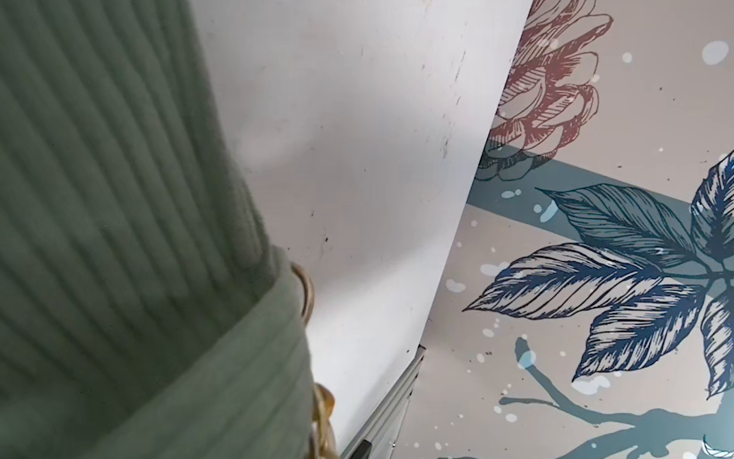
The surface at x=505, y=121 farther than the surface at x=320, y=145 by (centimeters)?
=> approx. 42.5 cm
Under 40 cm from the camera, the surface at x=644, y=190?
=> nope
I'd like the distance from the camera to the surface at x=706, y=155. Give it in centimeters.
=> approx. 53.5 cm
